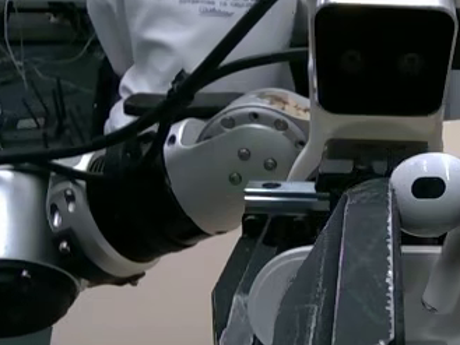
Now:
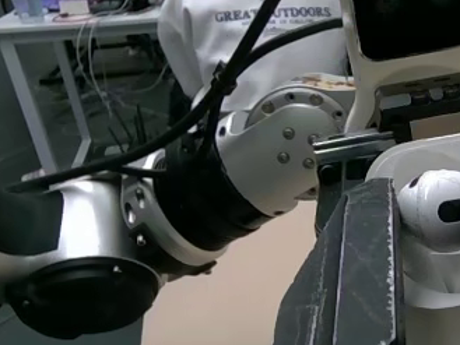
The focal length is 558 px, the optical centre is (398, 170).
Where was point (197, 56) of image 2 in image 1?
[130, 31]
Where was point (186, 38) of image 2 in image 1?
[118, 11]
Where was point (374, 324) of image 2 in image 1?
on the gripper
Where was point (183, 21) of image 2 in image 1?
out of view
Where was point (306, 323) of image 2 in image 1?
on the gripper
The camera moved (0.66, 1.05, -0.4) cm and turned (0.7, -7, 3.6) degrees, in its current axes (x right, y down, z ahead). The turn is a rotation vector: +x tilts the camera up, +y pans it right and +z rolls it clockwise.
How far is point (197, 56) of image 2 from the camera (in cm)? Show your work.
Match in image 1: (130, 31)
Lens distortion: small
Without the rotation = (130, 31) rotated by (-0.7, 7, -3.6) degrees = (203, 59)
Shift in x = 203 - 197 = 6 px, too small to triangulate
Depth ≈ 126.1 cm
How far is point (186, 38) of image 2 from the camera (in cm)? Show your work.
Match in image 1: (118, 11)
Lens distortion: small
Without the rotation = (118, 11) rotated by (-0.7, 7, -3.6) degrees = (191, 41)
Shift in x = 191 - 186 = 5 px, too small to triangulate
Depth ≈ 126.0 cm
